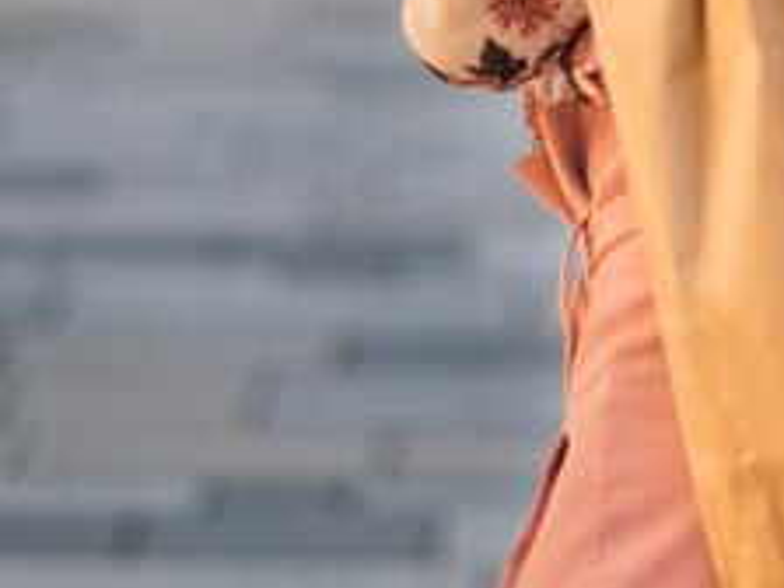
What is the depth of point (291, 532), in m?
6.663
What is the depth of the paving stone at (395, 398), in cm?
757.3
